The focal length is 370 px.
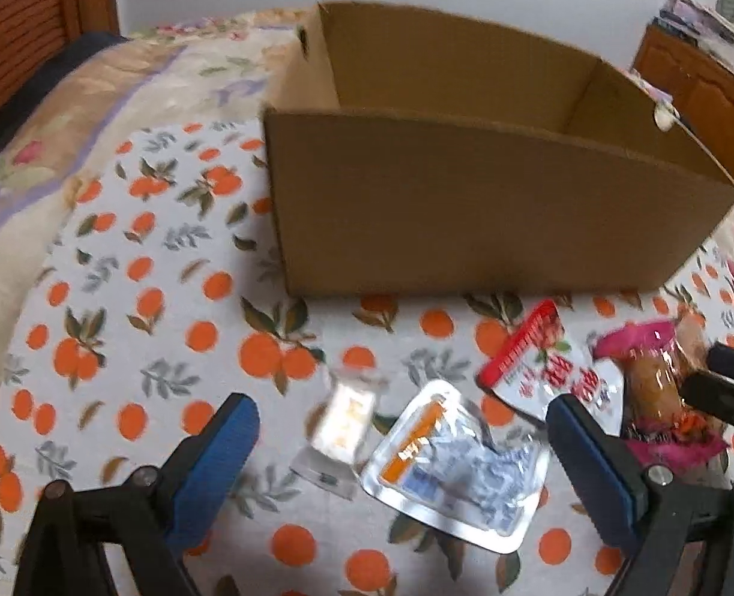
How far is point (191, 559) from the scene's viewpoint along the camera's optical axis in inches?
5.11

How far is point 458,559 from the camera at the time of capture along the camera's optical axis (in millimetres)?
140

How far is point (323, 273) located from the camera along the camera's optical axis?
201 millimetres

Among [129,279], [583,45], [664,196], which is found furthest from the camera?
[583,45]

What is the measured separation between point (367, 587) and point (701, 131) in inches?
71.54

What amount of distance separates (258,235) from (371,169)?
13.2 centimetres

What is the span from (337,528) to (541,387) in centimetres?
13.6

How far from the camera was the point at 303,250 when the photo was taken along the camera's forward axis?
0.184 m

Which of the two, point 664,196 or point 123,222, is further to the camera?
point 123,222

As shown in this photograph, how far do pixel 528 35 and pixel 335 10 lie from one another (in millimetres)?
189

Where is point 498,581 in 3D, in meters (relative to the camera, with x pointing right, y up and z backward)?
(0.060, -0.140, -0.133)

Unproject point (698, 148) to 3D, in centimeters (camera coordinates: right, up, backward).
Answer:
(25.9, 12.1, -18.4)

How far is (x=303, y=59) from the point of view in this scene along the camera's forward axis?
0.187 meters

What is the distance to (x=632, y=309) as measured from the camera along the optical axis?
0.236 meters

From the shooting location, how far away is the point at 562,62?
29.1cm

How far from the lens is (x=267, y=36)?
1.942 ft

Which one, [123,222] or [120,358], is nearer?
[120,358]

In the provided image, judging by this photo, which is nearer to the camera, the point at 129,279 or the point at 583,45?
the point at 129,279

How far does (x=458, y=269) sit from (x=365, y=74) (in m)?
0.235

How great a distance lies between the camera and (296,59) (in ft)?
0.546

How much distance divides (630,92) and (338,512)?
16.39 inches

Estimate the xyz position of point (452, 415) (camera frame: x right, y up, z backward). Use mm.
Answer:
(42, -59, -175)

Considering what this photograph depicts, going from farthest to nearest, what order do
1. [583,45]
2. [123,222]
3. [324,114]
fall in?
[583,45] → [123,222] → [324,114]
